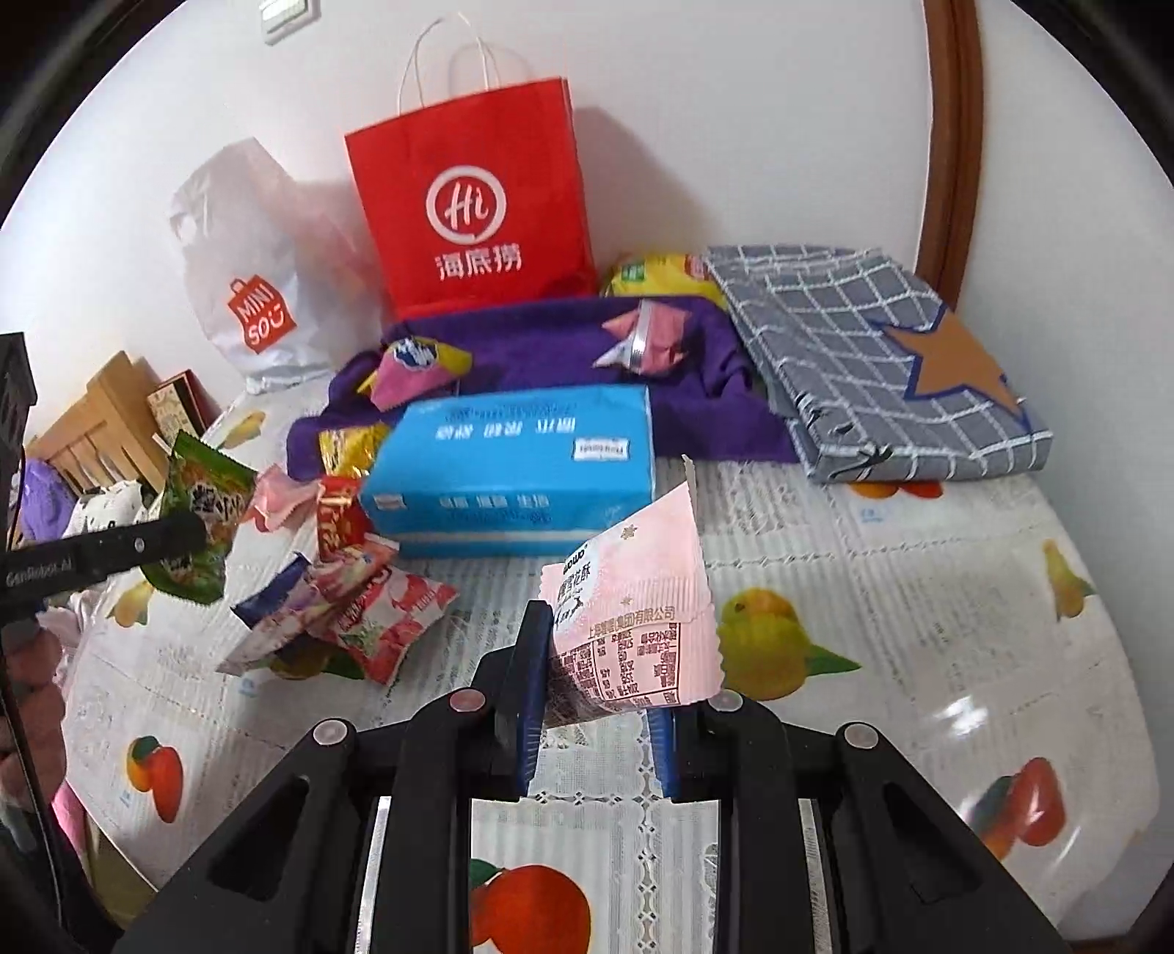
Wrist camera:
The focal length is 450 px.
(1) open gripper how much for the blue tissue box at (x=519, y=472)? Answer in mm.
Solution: about 93mm
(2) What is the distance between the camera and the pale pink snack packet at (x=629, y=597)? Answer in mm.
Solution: about 86mm
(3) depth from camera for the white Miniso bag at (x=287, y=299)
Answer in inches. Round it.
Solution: about 15in
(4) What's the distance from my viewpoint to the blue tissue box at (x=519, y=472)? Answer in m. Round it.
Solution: about 0.21m
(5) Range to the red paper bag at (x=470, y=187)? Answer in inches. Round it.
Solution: about 14in
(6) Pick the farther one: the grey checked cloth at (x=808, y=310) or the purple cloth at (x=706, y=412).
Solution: the grey checked cloth
